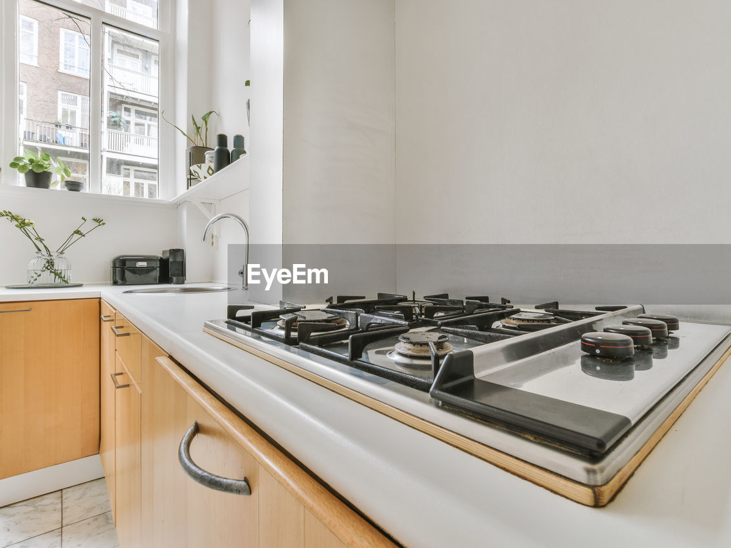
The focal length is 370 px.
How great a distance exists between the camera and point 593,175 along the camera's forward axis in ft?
2.84

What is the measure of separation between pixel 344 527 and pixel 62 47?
3.16m

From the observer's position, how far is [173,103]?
2.65 metres

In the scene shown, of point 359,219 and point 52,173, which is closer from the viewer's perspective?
point 359,219

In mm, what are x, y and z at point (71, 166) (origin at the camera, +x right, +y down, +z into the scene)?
(-1824, -664, 2247)

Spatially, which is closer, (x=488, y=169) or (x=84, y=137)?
(x=488, y=169)

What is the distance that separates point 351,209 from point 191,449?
94 centimetres

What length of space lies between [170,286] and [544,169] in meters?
1.92

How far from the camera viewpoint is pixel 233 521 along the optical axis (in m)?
0.40

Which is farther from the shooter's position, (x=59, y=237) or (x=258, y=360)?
(x=59, y=237)

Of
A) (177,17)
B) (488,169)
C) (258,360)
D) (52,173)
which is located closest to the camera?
(258,360)

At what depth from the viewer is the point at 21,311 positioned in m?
1.52

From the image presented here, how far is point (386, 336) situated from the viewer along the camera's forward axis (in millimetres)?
487

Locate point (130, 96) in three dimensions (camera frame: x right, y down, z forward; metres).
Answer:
(-1.61, -1.22, 2.50)

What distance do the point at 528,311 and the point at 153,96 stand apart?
2.93 m

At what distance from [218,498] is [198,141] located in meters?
2.54

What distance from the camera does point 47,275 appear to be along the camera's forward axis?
6.57 feet

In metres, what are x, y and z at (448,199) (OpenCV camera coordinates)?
(0.26, -0.23, 1.19)

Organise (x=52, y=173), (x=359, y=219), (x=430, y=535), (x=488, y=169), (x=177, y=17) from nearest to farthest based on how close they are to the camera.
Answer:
(x=430, y=535)
(x=488, y=169)
(x=359, y=219)
(x=52, y=173)
(x=177, y=17)

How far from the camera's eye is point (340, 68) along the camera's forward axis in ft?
4.30

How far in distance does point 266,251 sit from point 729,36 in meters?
1.20

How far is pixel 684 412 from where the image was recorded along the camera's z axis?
1.04 ft

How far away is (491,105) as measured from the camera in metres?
1.07
